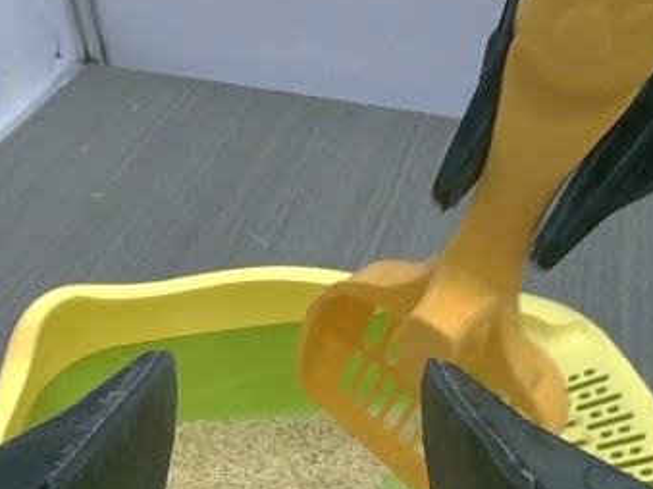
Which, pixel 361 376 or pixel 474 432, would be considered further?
pixel 361 376

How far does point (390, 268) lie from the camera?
0.25 meters

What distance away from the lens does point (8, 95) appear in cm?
82.4

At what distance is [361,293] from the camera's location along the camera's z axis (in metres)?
0.25

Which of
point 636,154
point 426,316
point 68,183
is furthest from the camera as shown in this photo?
point 68,183

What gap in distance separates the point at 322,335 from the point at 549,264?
12.2 cm

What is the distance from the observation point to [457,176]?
0.19 metres

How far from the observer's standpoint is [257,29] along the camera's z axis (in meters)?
0.85

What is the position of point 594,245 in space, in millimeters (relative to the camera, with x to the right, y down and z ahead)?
(224, 1, 638)

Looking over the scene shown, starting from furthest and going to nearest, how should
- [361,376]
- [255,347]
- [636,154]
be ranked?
[255,347]
[361,376]
[636,154]

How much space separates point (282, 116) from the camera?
0.80 meters

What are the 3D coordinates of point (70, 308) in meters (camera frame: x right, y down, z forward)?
(-0.133, 0.034, 0.386)

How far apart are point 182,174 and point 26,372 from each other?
38.9cm

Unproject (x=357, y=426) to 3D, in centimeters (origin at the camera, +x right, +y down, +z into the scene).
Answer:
(1.2, 7.3, 30.1)

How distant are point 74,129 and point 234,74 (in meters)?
0.20

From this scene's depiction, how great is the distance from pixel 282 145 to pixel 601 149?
0.60 metres

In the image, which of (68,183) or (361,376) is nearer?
(361,376)

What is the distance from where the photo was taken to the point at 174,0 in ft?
2.85

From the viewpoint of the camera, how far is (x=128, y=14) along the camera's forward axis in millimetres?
900

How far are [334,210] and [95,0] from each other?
445mm

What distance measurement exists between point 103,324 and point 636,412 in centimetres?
28.9

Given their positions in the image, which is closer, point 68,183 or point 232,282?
point 232,282

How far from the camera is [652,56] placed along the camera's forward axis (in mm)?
150
